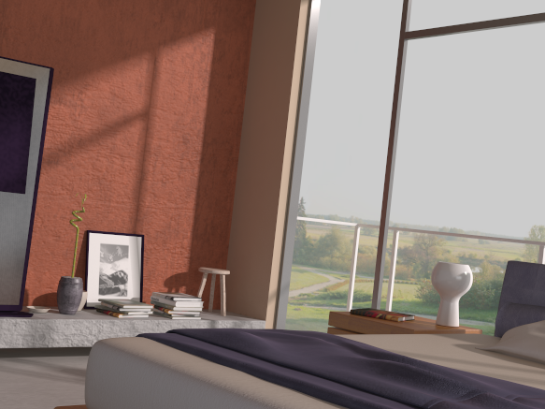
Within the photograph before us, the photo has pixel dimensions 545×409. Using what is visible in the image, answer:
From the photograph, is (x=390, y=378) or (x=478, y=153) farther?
(x=478, y=153)

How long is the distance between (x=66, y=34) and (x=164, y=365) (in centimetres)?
384

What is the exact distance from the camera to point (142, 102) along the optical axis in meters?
6.22

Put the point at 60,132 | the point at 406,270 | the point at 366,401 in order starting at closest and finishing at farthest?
the point at 366,401 → the point at 60,132 → the point at 406,270

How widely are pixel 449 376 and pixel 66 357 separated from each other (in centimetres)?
351

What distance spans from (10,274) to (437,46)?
1984 centimetres

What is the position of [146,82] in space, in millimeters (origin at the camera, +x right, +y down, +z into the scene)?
(-942, -910, 6227)

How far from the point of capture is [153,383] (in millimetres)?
2517

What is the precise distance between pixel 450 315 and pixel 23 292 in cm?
264

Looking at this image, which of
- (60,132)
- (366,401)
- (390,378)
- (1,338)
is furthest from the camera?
(60,132)

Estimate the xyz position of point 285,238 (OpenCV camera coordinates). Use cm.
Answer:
(10, 26, 637)

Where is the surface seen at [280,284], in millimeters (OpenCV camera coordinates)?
(66, 615, 6361)

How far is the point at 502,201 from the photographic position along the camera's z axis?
23.2m

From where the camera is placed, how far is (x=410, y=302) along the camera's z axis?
23188 millimetres

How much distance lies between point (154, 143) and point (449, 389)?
4.34 metres

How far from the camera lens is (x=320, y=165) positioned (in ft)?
76.4

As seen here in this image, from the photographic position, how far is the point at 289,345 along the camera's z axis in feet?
9.65

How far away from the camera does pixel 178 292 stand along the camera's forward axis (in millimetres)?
6501

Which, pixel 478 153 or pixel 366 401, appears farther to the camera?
pixel 478 153

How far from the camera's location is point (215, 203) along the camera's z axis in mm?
6675

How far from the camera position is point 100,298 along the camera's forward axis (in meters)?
5.98

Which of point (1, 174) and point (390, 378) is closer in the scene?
point (390, 378)

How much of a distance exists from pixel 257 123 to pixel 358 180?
1682 centimetres
